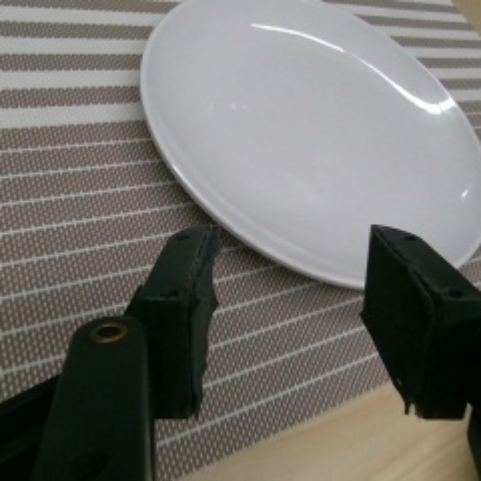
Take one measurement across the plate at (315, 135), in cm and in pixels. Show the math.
True size ≈ 19.5 cm
Edges: (153, 31), (476, 246)
Apparent size = √((476 - 153)² + (246 - 31)²) = 388 px
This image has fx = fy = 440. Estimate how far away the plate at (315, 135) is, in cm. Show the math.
Depth = focal length · true size / apparent size = 440 · 19.5 / 388 = 22.1 cm
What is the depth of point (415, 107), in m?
0.28
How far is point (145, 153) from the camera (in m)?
0.20
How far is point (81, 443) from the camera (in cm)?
5.0
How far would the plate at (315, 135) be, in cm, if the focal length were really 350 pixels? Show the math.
Depth = focal length · true size / apparent size = 350 · 19.5 / 388 = 17.6 cm
